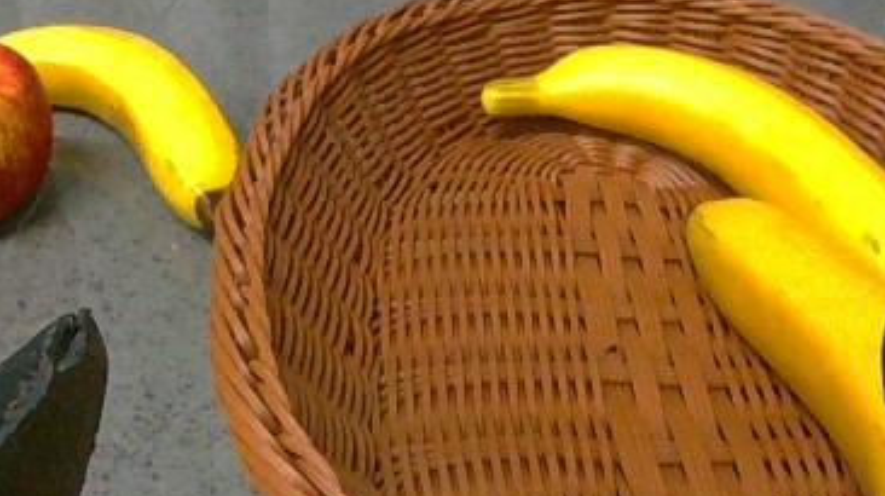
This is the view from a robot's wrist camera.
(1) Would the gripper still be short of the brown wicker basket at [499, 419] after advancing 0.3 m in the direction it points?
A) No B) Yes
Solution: A
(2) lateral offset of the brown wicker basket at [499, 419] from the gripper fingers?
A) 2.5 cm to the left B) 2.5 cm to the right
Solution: B
